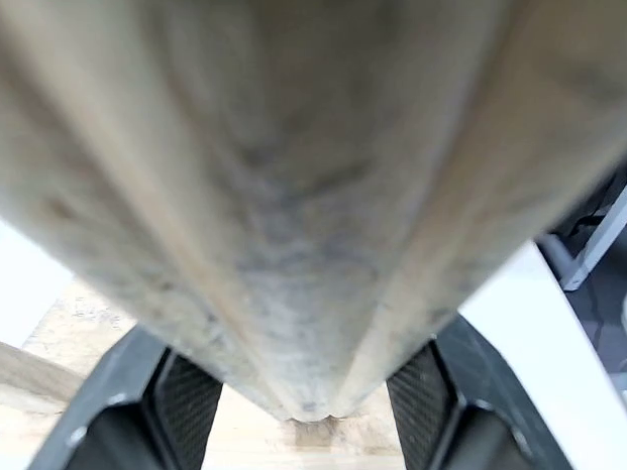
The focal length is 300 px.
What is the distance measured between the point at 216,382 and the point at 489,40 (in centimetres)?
8.3

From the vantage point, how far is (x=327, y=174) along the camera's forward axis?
0.034 meters

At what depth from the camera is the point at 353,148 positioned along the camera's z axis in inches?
1.28

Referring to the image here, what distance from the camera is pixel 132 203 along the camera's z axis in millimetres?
37

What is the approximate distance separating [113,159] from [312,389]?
66 millimetres

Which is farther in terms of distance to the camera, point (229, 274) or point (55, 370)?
point (55, 370)

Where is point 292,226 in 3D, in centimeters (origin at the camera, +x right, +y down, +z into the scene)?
(-0.3, -0.1, 3.8)

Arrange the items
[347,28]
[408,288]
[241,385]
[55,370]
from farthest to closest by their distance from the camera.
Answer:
[55,370]
[241,385]
[408,288]
[347,28]

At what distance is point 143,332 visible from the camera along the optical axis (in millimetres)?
62

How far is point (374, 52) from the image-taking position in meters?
0.028

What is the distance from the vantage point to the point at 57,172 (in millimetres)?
34

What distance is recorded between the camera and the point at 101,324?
19.3 centimetres

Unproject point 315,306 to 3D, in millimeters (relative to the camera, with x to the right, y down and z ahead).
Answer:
(0, 12, 49)

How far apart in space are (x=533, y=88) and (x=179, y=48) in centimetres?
3.4

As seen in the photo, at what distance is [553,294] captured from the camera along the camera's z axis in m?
0.227

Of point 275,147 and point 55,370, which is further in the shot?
point 55,370

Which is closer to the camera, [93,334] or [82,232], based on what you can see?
[82,232]

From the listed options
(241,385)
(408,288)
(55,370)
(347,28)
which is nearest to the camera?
(347,28)

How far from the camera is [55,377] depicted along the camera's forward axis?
152 mm

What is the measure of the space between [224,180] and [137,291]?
2.6 cm

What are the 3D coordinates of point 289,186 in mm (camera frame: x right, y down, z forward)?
(-3, -5, 35)

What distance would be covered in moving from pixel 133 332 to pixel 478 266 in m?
0.066

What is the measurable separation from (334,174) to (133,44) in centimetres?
2.2
